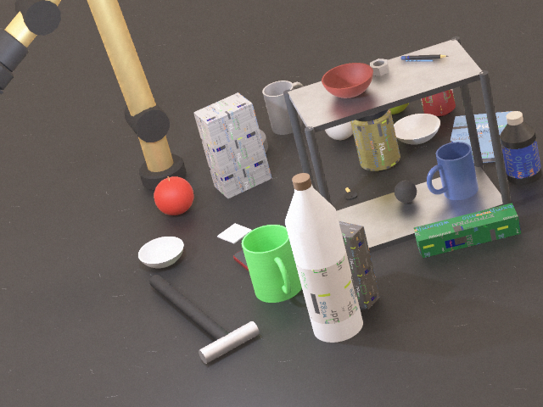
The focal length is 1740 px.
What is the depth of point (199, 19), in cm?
423.1
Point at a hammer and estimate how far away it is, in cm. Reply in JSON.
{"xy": [205, 322], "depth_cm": 310.1}
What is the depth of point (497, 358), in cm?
287.1
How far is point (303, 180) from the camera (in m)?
2.875
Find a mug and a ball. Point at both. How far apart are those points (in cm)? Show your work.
Mug: pixel (455, 171), depth ≈ 324.3 cm
Ball: pixel (405, 192), depth ≈ 328.1 cm
Difference across the image ≈ 9.6 cm
Depth difference = 328.1 - 324.3 = 3.8 cm
Distance = sqrt(difference across the image^2 + depth difference^2) = sqrt(9.6^2 + 3.8^2) = 10.3 cm
